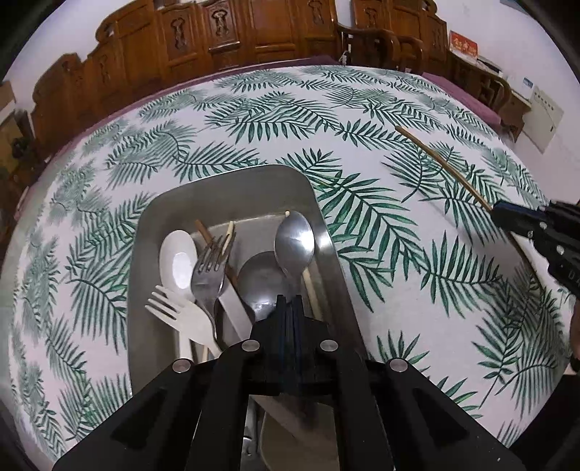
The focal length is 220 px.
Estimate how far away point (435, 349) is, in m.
0.128
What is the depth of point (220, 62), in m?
0.800
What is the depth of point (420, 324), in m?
0.139
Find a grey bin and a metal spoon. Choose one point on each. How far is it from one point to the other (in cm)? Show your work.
Grey bin: pixel (232, 188), depth ≈ 16.0 cm
Metal spoon: pixel (294, 244), depth ≈ 15.1 cm
Difference in the image plane ≈ 6.2 cm
Depth difference = 16.0 - 15.1 = 0.9 cm
Total distance = √(difference in the image plane² + depth difference²) = √(6.2² + 0.9²) = 6.3 cm
